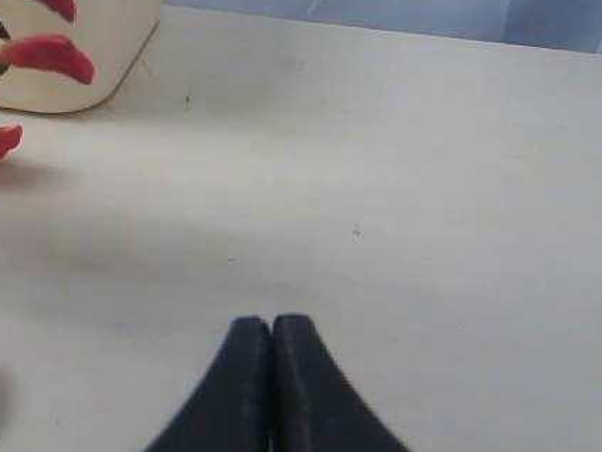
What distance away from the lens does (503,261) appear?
417 millimetres

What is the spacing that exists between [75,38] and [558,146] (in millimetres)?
355

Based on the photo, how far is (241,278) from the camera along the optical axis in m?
0.378

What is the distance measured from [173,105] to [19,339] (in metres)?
0.236

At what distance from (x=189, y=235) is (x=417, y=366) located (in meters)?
0.146

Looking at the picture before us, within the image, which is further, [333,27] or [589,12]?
[589,12]

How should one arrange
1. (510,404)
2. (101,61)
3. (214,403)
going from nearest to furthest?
(214,403) < (510,404) < (101,61)

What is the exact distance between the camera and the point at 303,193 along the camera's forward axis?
1.461 ft

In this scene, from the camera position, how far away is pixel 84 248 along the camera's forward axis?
1.253ft

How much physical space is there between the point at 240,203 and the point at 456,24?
0.459 m

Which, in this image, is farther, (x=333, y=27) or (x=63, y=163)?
(x=333, y=27)

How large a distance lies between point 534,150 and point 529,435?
0.843ft

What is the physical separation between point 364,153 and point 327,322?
16.7 cm

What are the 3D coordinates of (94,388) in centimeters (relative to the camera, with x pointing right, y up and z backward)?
(-9.2, -7.2, -31.4)

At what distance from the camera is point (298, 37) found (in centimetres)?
63.4

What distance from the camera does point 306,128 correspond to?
1.673 ft

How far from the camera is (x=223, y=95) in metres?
0.533

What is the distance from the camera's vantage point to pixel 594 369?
360 millimetres

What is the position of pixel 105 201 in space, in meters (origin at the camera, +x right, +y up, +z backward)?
(-0.118, 0.014, -0.415)

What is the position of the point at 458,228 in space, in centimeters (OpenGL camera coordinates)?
(9.7, -0.1, -43.6)

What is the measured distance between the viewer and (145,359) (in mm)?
329

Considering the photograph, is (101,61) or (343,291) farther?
(101,61)

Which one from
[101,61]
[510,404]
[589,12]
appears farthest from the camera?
[589,12]
